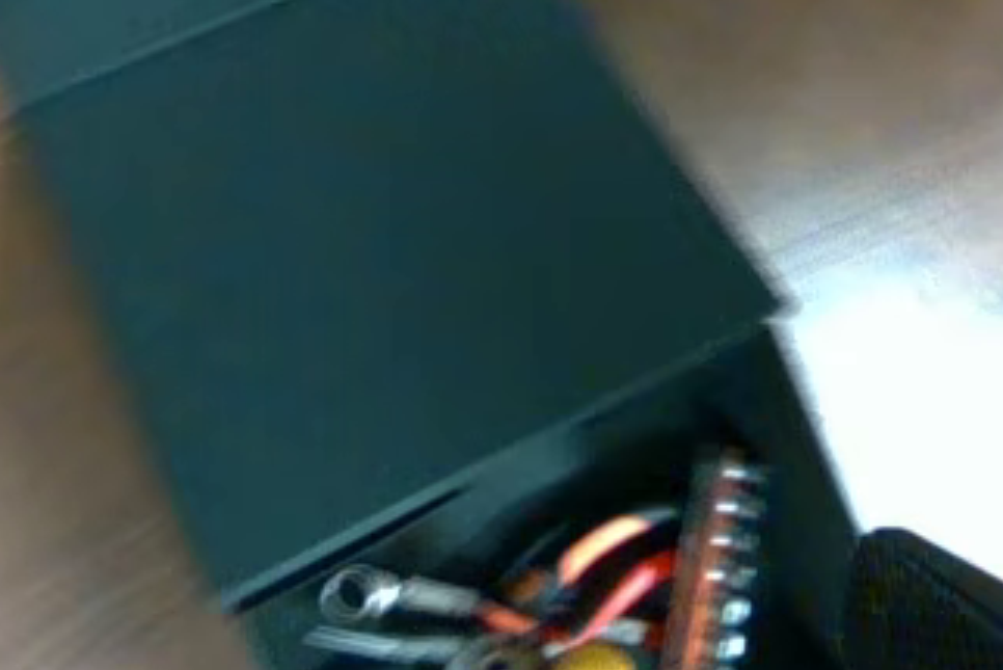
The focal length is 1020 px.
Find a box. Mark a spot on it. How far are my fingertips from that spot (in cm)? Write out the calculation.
Where the fingertips would meet: pixel (363, 588), depth ≈ 9.5 cm
Box: pixel (437, 303), depth ≈ 32.1 cm
Ahead = object depth - fingertip depth = 32.1 - 9.5 = 22.6 cm
Right of the fingertips ≈ 2.1 cm
Down from the fingertips ≈ -1.1 cm
Straight-line distance = √(ahead² + right² + down²) = √(22.6² + 2.1² + (-1.1)²) = 22.7 cm
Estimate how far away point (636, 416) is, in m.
0.398
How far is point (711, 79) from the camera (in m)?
0.408
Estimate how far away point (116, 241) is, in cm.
33.1
